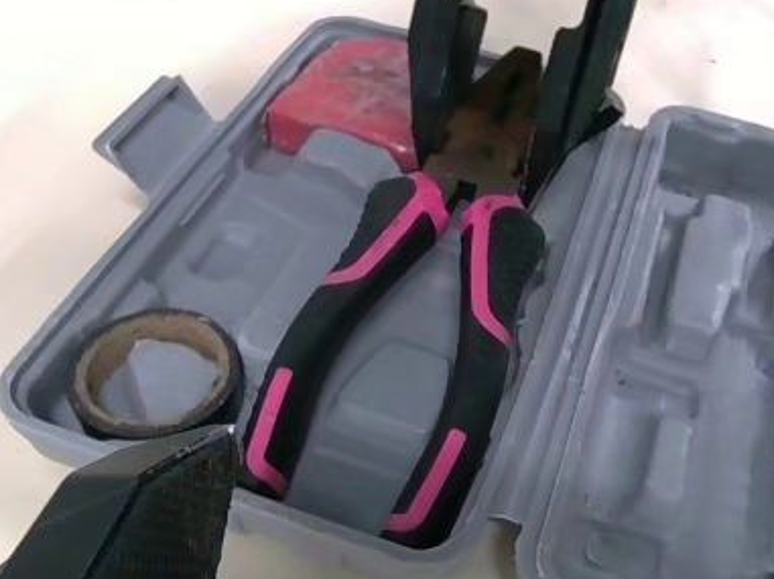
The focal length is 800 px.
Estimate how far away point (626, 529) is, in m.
0.186
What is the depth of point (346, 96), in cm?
26.3
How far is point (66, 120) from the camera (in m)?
0.274
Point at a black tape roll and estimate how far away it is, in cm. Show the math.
Pixel: (187, 330)
Endpoints: (69, 390), (239, 357)
Apparent size = sqrt((239 - 69)**2 + (390 - 357)**2) = 173 px
True size ~ 4.1 cm
Depth = focal length * true size / apparent size = 800 * 4.1 / 173 = 19.0 cm
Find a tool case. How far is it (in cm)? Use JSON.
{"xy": [653, 403], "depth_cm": 21.0}
